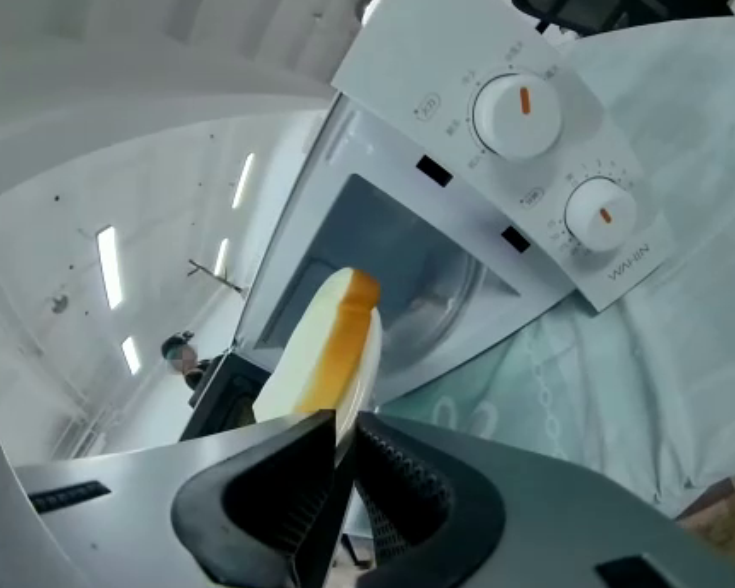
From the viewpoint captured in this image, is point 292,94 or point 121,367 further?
point 121,367

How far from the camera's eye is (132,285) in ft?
10.457

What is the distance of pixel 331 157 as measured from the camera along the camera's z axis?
15.6cm

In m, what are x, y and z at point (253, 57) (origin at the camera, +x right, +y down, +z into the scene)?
(-1.472, -3.126, 2.465)

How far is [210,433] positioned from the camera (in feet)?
0.860

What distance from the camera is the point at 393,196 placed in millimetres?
169

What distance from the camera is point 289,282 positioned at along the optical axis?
23.8 centimetres

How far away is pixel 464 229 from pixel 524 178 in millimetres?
61

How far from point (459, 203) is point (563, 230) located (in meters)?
0.068

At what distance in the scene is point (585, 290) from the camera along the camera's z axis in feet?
0.516

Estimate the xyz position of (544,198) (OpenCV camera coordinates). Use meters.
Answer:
(0.098, -0.052, 0.122)

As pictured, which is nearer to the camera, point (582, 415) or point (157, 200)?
point (582, 415)

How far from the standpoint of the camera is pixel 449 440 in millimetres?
78

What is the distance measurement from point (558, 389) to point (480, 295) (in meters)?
0.118

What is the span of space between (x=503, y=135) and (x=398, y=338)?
301 millimetres

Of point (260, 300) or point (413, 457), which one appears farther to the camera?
point (260, 300)

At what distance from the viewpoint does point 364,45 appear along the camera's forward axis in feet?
0.290
